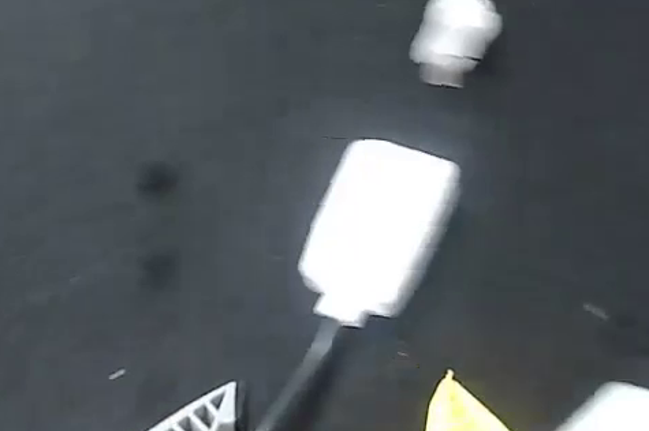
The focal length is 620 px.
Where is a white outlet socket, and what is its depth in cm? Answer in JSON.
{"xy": [377, 232], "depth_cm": 18.2}
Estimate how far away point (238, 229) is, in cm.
21.5
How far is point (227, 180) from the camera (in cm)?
22.1
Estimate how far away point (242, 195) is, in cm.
21.8
